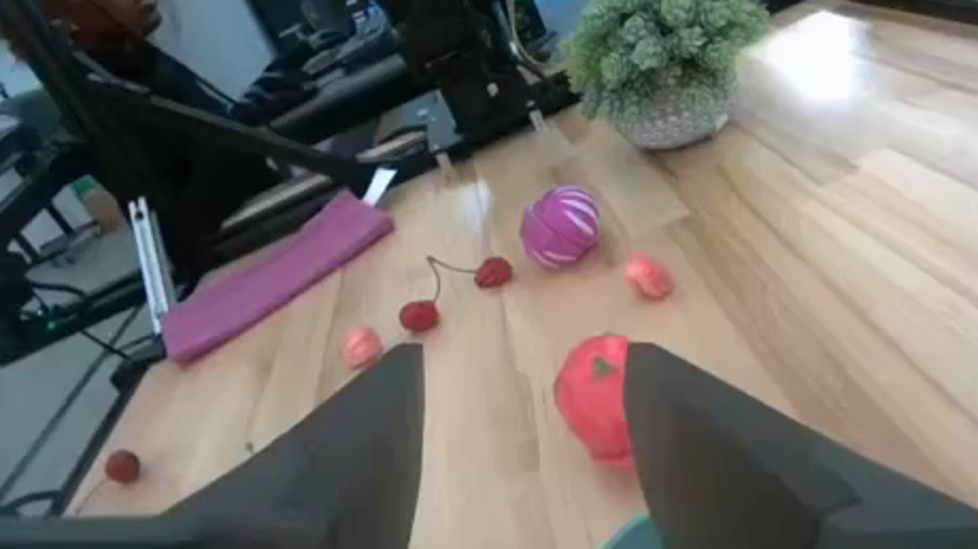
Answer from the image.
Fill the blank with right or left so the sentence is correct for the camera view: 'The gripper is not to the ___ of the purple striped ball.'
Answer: right
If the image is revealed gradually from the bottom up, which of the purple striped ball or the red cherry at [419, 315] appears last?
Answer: the purple striped ball
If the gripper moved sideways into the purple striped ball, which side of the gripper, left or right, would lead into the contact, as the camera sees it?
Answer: right
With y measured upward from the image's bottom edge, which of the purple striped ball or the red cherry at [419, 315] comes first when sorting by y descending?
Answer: the purple striped ball
